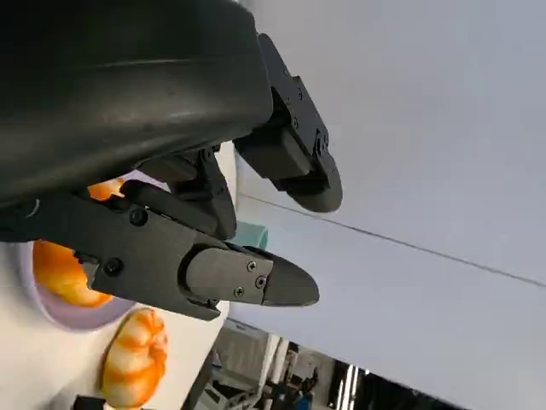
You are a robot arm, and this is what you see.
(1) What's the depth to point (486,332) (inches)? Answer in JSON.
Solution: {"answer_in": 21.8}
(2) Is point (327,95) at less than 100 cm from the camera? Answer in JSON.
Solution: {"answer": true}
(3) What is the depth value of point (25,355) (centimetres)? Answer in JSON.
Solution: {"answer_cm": 25.6}
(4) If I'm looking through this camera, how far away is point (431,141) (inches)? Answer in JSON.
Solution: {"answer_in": 18.1}
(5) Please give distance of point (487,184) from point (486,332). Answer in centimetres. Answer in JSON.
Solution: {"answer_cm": 27.0}
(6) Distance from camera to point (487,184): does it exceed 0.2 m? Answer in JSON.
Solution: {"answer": true}
